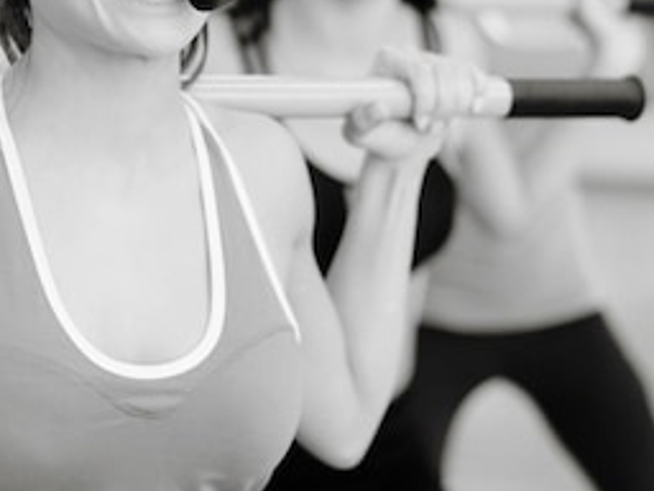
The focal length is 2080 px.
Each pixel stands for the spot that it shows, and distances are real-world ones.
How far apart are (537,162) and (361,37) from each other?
1.45ft

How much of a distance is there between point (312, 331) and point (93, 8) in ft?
1.29

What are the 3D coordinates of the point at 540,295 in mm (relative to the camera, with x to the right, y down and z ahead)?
(305, 71, 3003)

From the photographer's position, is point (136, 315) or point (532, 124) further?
point (532, 124)

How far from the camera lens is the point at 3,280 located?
4.77ft

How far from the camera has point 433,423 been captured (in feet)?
9.40

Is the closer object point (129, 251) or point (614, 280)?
point (129, 251)

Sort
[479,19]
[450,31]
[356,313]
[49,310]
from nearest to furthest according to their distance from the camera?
1. [49,310]
2. [356,313]
3. [450,31]
4. [479,19]

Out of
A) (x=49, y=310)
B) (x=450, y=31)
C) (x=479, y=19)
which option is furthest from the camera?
(x=479, y=19)

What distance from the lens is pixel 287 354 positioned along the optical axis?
1.57m

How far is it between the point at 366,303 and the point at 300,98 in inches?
7.6

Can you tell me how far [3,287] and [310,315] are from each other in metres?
0.39

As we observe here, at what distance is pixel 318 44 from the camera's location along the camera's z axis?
2546mm

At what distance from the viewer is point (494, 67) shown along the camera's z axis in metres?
3.10

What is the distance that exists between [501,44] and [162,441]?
180 centimetres

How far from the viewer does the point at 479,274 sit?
118 inches

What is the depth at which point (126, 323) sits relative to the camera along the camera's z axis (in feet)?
4.95

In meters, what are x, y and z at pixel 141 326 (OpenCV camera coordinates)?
(-0.14, 0.06, 1.51)

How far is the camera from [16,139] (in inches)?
60.5

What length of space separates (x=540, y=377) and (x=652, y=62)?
801mm

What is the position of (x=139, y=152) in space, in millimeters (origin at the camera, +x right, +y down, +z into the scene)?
(-144, -71, 1584)

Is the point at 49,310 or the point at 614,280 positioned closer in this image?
the point at 49,310

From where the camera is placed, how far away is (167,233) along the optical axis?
1565 mm
